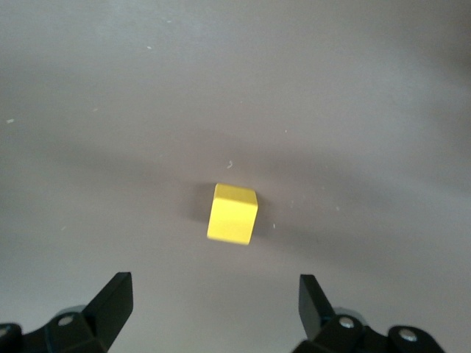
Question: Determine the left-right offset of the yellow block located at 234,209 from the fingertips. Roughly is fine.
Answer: Right: 9 mm.

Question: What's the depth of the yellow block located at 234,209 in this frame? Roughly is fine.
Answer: 310 mm.

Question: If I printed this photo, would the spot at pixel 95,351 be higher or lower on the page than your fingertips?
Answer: Lower.

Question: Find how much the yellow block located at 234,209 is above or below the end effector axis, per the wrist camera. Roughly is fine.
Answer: Up: 9 mm.

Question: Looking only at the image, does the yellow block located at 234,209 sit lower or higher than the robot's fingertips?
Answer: Higher.

